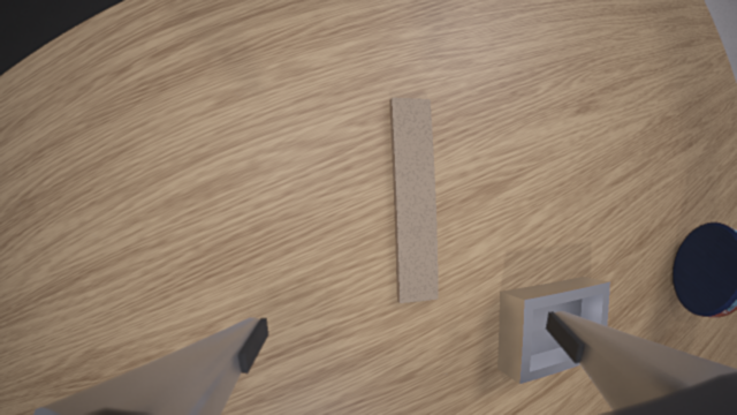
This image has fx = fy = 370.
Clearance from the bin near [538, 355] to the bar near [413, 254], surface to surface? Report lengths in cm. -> 4.7
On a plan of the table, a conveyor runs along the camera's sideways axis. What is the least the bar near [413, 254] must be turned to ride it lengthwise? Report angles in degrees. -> 88
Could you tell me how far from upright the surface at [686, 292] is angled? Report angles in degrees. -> 0
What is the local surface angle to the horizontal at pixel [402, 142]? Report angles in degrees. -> 0
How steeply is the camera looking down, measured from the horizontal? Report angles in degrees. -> 79
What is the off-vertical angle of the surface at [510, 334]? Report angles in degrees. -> 0
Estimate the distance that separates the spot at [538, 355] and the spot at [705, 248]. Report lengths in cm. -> 19.4
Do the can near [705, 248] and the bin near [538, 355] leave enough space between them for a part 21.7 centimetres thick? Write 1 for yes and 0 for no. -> 0
